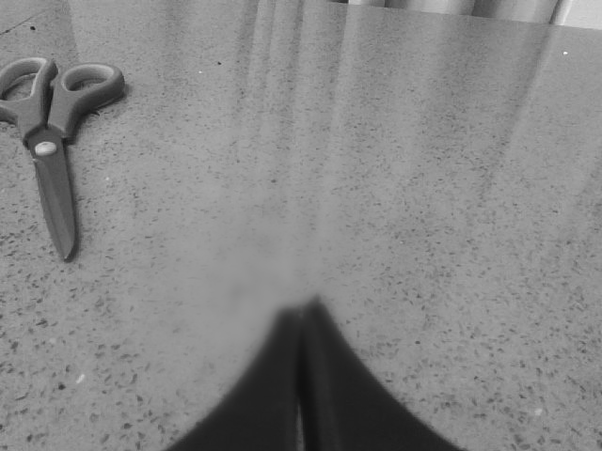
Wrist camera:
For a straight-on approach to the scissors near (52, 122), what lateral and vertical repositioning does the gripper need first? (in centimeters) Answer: Left by 13.6 centimeters / up by 3.0 centimeters.
